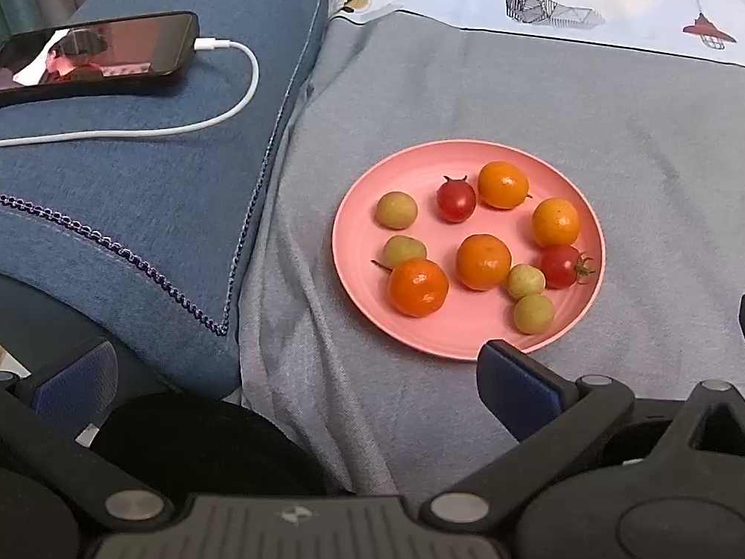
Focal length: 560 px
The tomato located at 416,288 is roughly 0.040 m across.
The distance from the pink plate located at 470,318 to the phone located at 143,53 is 0.276 m.
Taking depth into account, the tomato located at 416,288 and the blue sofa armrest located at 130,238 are 0.180 m apart.
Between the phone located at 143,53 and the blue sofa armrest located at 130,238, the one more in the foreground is the blue sofa armrest.
